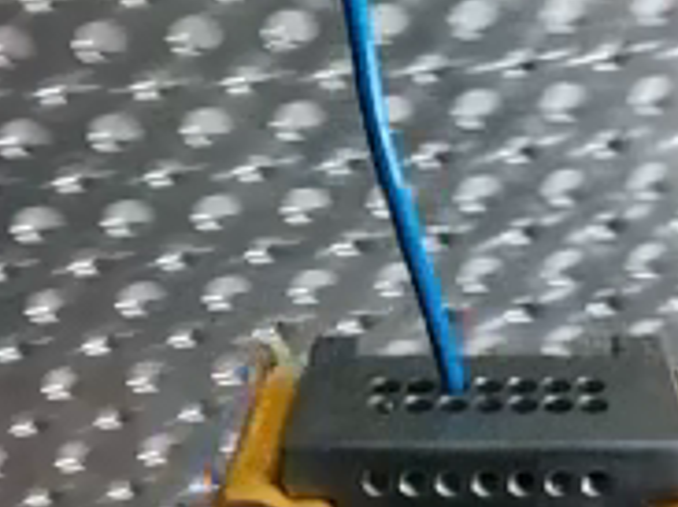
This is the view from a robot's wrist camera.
Query: depth of pixel column 46, row 101
Roughly is fine. Reply in plain English.
Result: Roughly 25 centimetres.
Query: What's the z-distance of pixel column 109, row 153 from the camera? Roughly is fine. Reply in plain English.
Result: Maybe 26 centimetres.
Query: From pixel column 224, row 234, how far is pixel column 46, row 101? Roughly is fine. Reply in plain English.
Result: ~5 centimetres
Query: Estimate, in the real 3D scene, the distance from pixel column 301, row 175 to pixel column 520, row 53. Roughly is fine. Reply in plain English.
Result: Approximately 6 centimetres.
